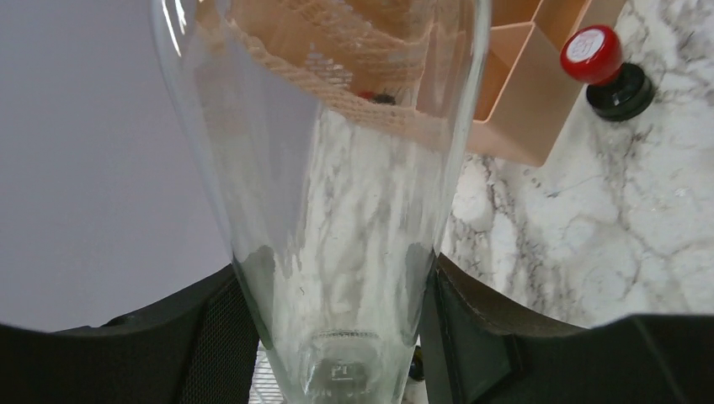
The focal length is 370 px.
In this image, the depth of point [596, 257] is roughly 26.7cm.
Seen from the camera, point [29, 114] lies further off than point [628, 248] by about 22.2cm.
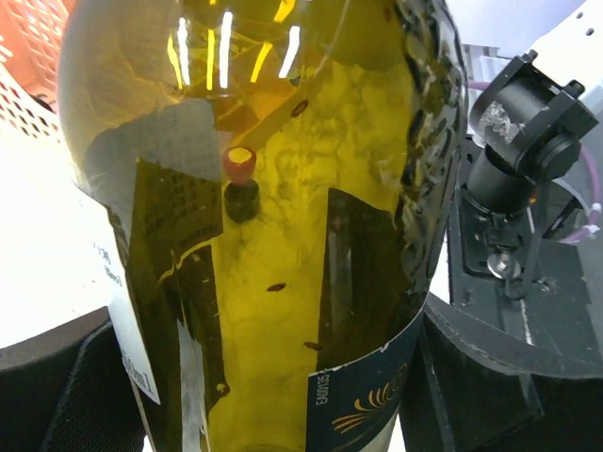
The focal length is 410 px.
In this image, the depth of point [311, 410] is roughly 7.5cm.
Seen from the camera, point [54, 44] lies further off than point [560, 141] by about 14.8cm.
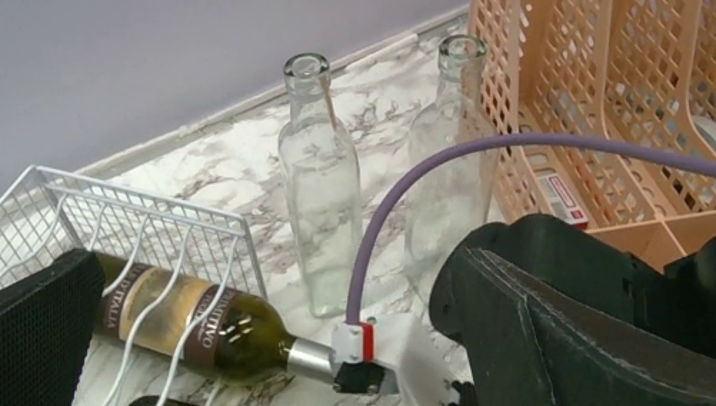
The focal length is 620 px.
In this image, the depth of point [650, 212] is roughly 53.0cm.
